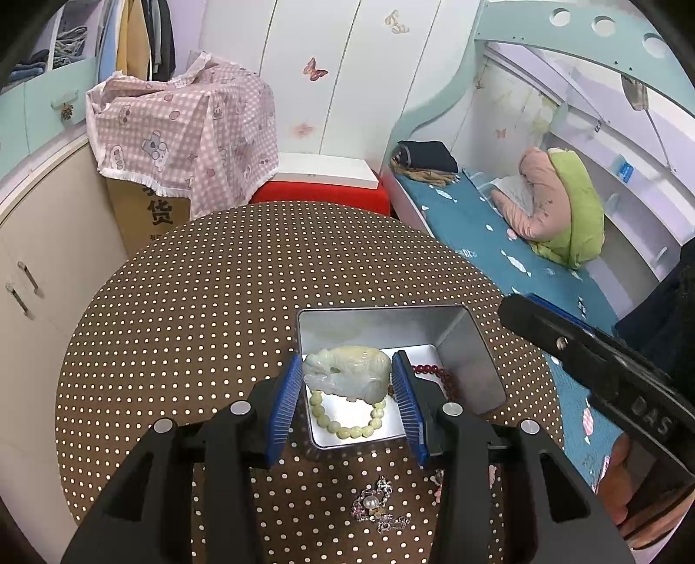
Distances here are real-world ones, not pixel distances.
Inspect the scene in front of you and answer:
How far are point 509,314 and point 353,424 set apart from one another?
146 millimetres

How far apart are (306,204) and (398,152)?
1166 mm

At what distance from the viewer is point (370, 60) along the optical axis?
1.013 m

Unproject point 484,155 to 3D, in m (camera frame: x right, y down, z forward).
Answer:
(0.918, -0.922, 1.488)

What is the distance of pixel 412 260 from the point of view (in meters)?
0.360

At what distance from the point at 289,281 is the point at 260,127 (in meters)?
1.057

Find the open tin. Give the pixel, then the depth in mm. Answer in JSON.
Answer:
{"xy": [456, 347], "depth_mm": 228}

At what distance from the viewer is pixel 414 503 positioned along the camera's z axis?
0.159 metres

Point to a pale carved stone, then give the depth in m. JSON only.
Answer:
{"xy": [348, 369], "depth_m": 0.124}

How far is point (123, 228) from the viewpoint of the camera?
73.7 cm

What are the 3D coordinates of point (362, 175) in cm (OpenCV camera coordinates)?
(7.0, -59.9, 129.9)

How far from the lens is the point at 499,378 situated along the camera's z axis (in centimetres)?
17.3

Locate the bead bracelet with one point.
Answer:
[346,431]

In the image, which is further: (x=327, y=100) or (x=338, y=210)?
(x=327, y=100)

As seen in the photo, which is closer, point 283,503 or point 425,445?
point 425,445

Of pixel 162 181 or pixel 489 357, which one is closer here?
pixel 489 357

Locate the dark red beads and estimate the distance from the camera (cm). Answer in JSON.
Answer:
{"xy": [435, 371], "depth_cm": 23.9}

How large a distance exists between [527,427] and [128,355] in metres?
0.291

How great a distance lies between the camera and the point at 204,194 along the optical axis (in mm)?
655

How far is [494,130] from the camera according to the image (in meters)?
1.348

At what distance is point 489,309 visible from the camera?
1.071ft
